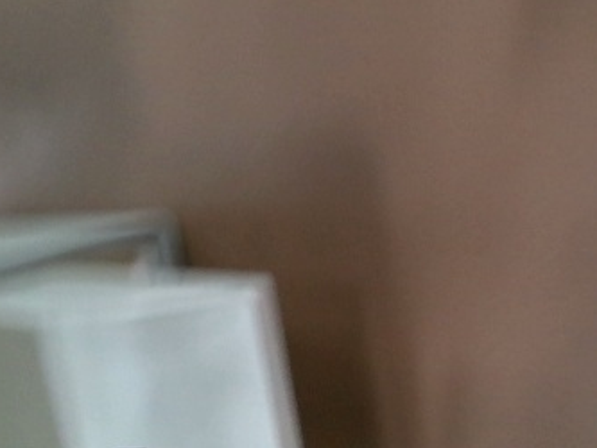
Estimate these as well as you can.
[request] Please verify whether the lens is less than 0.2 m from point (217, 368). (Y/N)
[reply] N.
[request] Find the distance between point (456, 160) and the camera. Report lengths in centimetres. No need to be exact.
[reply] 31 cm.
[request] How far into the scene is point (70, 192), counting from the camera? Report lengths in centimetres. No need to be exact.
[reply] 56 cm.
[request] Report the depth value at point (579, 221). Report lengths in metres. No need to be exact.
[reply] 0.27 m.
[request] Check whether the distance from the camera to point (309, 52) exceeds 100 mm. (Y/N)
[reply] Y.
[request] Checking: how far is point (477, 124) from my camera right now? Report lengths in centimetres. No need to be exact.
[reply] 30 cm.
